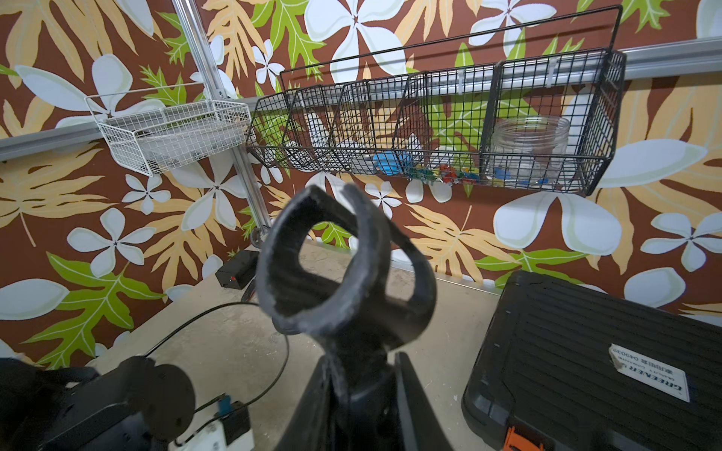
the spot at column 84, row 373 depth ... 23.6cm
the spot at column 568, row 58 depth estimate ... 32.3cm
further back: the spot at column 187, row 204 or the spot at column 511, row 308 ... the spot at column 187, row 204
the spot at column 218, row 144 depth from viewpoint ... 60.1cm
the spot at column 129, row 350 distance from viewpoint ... 55.7cm
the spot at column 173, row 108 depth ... 62.7cm
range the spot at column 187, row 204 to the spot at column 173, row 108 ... 23.4cm
